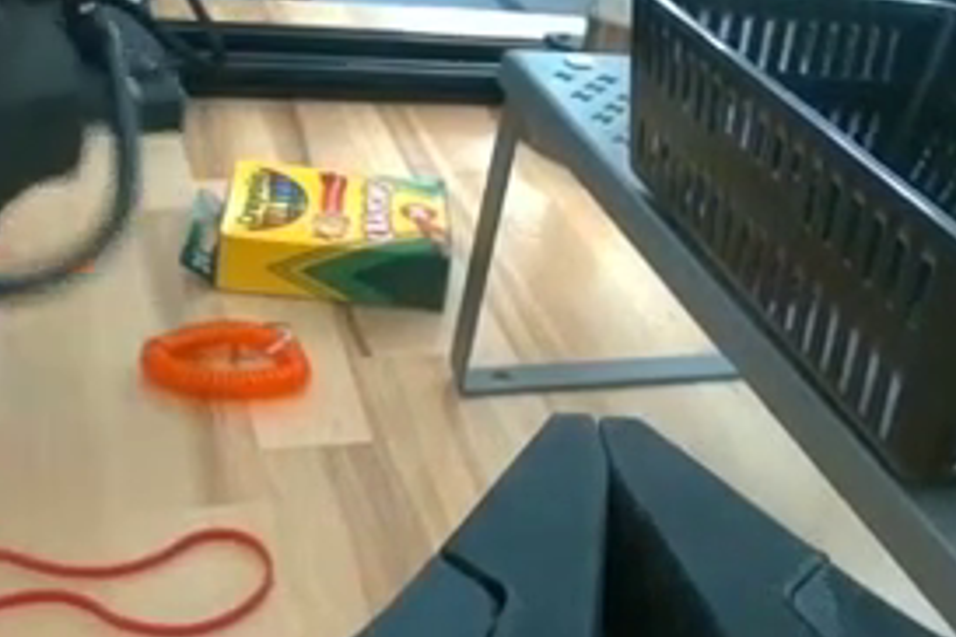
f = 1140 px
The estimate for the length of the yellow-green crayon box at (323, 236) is 11 centimeters.
